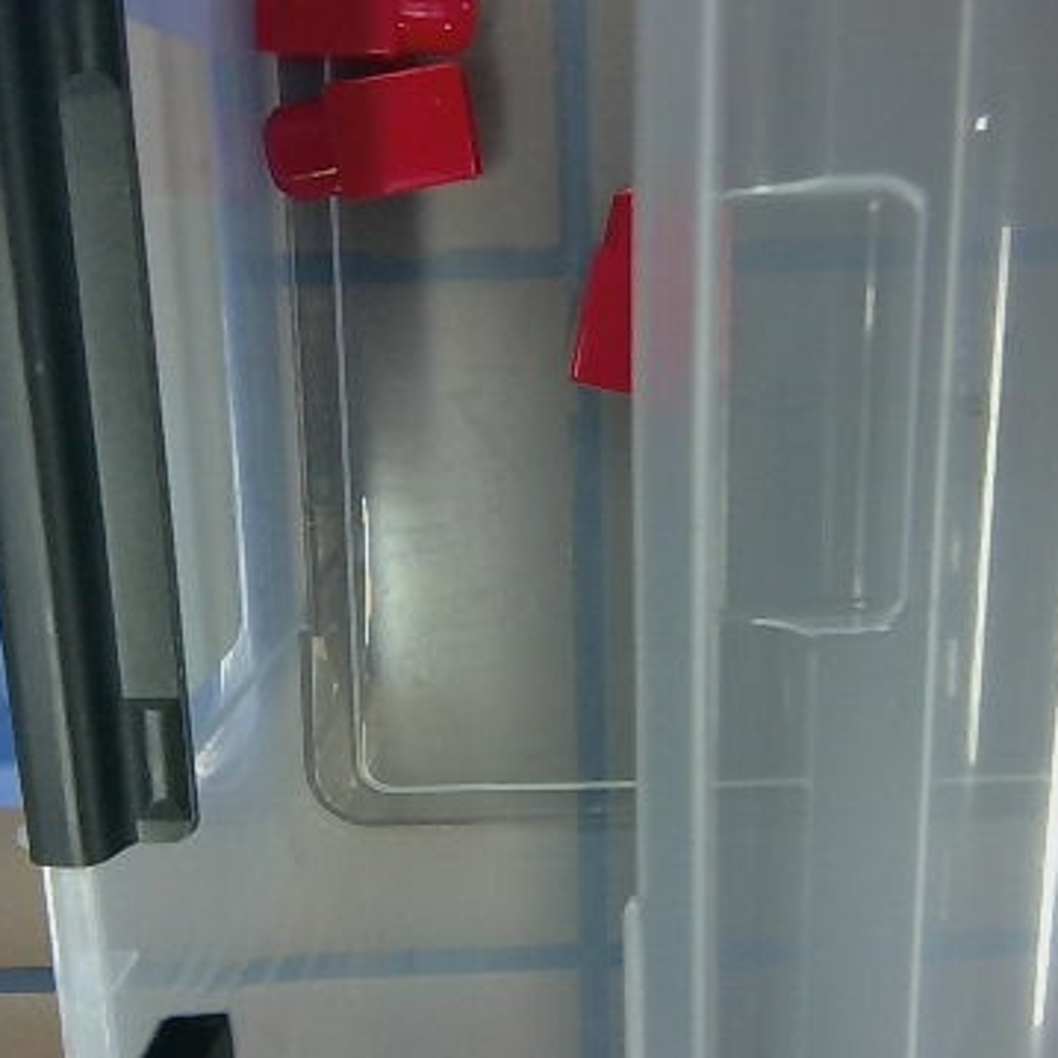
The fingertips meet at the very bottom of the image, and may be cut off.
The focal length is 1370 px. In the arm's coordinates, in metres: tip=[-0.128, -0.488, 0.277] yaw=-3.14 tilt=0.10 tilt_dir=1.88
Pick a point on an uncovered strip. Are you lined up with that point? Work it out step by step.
Uncovered strip: at (473, 543)
Where the gripper would land: (556, 547)
Gap right in the image ≈ -0.026 m
Gap up in the image ≈ 0.002 m
Image right, in the arm's axes = (cos(yaw), sin(yaw)) = (cos(-3.14), sin(-3.14)) = (-1.000, -0.002)
Image up, in the arm's axes = (-sin(yaw), cos(yaw)) = (0.002, -1.000)
Move = gap right × image right + gap up × image up = -0.026 × (-1.000, -0.002) + 0.002 × (0.002, -1.000) = (0.026, -0.002) m
Target = tip + move = (-0.128, -0.488) + (0.026, -0.002) = (-0.102, -0.490) m
Length of the move = √(0.026² + (-0.002)²) = 0.026 m
Lined up (within 0.02 m)? 0.026 ≥ 0.02, so no
